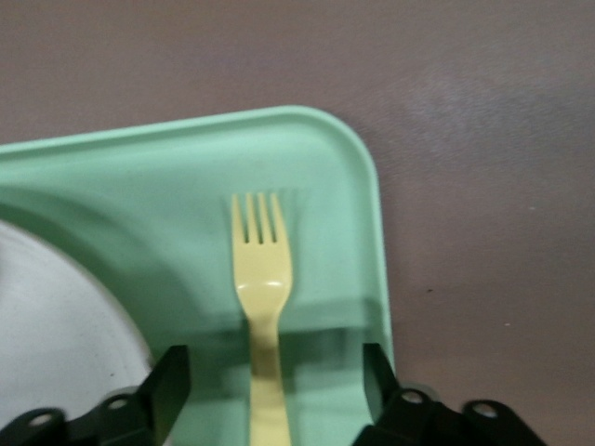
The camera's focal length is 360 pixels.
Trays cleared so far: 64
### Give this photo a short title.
Yellow fork on a green tray

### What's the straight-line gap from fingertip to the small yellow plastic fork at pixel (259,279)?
0.038 metres.

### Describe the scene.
A light green tray sits on a brown surface, holding a yellow fork and a round white item that is partly out of view. The black fingers of a gripper reach in from the bottom edge.

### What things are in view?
A yellow fork, a green tray, a round white item, a brown surface and black gripper fingers.

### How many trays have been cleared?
64 trays

